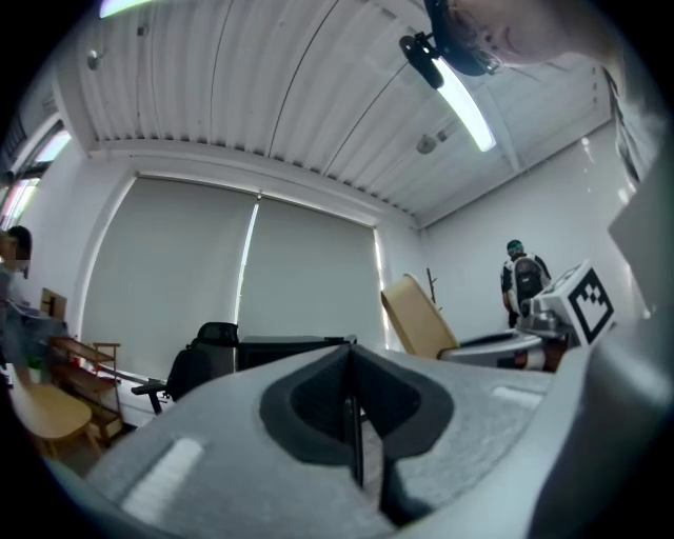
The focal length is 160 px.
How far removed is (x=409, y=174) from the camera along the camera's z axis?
5.982ft

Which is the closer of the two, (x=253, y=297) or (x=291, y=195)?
(x=253, y=297)

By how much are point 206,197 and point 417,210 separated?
3.02m

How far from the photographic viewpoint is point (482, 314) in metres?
1.78

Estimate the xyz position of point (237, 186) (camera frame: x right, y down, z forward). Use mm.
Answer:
(-1169, -910, 1473)

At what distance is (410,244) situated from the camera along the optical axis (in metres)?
2.50

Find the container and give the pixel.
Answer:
[419, 317]

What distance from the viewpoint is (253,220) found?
1.54 meters

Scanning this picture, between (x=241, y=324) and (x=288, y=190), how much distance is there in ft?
4.94

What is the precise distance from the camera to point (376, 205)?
7.144 feet

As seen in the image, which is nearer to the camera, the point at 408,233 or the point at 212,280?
the point at 212,280

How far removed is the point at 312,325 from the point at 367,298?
30.99 inches

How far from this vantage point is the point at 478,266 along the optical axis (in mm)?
1936

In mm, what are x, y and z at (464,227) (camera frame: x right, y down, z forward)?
(1991, -653, 2160)

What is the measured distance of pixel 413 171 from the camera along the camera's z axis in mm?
1768

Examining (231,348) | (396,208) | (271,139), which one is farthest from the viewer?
(396,208)

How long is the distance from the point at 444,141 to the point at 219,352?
309.0 cm

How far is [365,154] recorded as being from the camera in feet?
5.13
